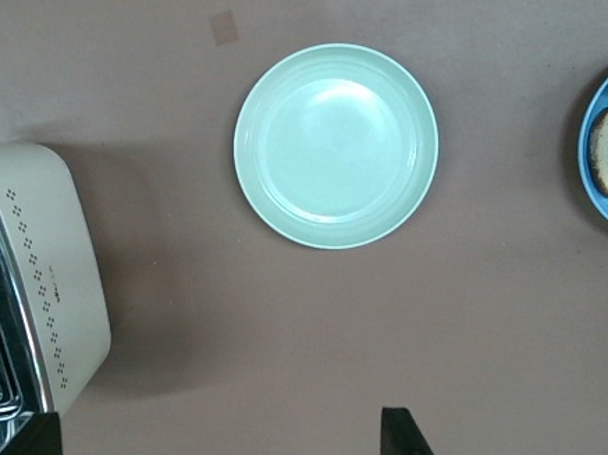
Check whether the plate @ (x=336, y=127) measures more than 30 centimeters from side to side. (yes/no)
No
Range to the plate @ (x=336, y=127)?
21.2 inches
